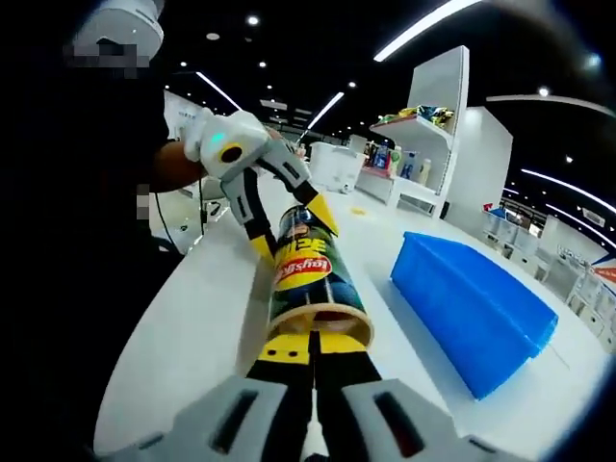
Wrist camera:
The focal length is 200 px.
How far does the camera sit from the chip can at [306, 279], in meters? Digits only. 0.127
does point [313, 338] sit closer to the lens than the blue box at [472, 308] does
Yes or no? yes
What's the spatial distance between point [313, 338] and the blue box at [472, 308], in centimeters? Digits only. 14.8
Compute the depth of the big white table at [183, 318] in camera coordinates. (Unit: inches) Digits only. 5.1
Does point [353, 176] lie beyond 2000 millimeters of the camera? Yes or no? no
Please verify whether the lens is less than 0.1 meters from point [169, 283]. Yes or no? no
